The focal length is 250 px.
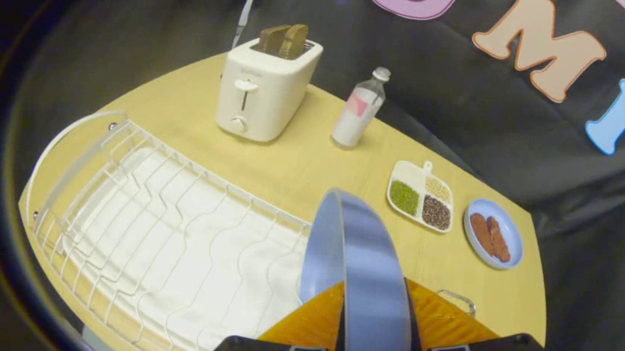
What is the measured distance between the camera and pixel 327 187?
1.406ft

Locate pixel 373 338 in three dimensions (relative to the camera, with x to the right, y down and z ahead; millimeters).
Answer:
(18, 70, 73)

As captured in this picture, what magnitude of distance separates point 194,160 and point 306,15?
25.66 inches

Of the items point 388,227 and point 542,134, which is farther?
point 542,134

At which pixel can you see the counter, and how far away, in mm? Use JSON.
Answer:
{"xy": [315, 160], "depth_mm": 466}

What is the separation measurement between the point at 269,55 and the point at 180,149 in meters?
0.23

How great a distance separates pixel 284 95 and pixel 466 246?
0.46m

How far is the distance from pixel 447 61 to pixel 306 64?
458 mm

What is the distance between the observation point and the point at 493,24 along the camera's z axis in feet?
1.39

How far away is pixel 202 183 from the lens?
13.70 inches

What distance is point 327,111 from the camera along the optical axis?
1.934ft

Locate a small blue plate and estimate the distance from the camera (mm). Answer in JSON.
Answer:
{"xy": [493, 233], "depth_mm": 426}

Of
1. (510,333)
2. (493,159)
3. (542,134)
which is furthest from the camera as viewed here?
(493,159)

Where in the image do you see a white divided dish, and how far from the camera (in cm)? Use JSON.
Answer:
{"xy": [420, 197], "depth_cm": 45.0}

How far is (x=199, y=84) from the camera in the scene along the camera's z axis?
536 millimetres

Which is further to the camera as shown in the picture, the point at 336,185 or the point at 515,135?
the point at 515,135

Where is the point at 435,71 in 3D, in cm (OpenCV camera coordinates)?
(33.9, -36.5, 61.6)

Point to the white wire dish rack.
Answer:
(162, 244)

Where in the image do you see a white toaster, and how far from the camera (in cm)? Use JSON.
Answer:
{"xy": [267, 88], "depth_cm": 35.5}

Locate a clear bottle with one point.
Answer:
(361, 108)

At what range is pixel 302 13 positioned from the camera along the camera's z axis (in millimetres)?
664

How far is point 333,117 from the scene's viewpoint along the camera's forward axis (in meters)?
0.58

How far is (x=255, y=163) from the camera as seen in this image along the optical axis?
16.58 inches
